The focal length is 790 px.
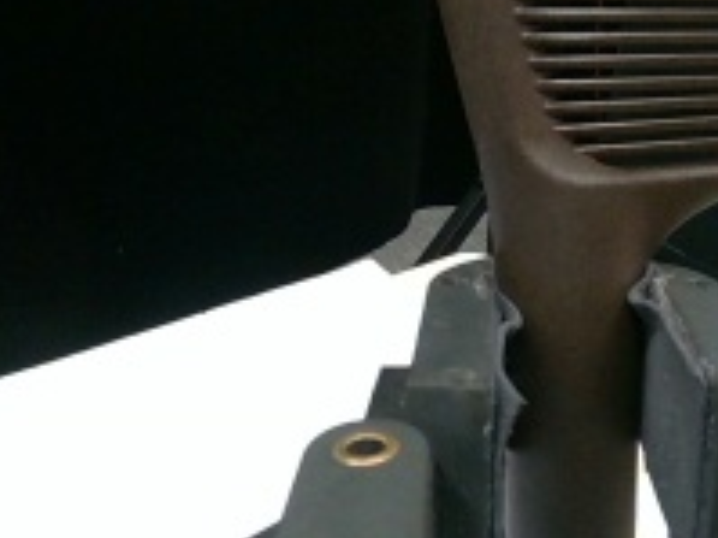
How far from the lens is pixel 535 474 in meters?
0.100

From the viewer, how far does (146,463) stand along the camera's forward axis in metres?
0.404

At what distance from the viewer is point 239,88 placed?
18.52 inches

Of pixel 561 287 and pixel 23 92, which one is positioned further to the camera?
pixel 23 92

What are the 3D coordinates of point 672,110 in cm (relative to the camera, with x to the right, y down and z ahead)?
(3.8, -1.9, 9.0)

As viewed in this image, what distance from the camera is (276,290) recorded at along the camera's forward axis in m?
0.533

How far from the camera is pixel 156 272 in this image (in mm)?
506

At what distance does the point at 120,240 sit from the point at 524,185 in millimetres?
424

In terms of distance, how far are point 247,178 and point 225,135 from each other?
0.106ft

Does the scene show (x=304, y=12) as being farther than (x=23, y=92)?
Yes

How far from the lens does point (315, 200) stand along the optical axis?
0.535 meters

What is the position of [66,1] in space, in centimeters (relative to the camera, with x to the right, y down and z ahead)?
(-13.6, -12.8, 40.7)

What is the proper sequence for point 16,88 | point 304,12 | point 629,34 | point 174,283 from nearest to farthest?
point 629,34
point 16,88
point 304,12
point 174,283

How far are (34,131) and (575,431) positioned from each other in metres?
0.393

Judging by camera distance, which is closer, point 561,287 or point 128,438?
point 561,287

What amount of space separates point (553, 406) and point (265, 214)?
0.440 m

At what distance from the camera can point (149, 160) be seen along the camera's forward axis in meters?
0.469

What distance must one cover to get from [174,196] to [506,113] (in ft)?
1.371

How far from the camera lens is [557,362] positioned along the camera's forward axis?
0.094 metres

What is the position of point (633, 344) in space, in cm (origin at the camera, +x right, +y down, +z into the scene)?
(3.4, 0.9, 9.4)

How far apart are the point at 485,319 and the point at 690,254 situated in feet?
5.266

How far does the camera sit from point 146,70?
441mm

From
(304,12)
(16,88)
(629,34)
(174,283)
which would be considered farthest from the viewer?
(174,283)
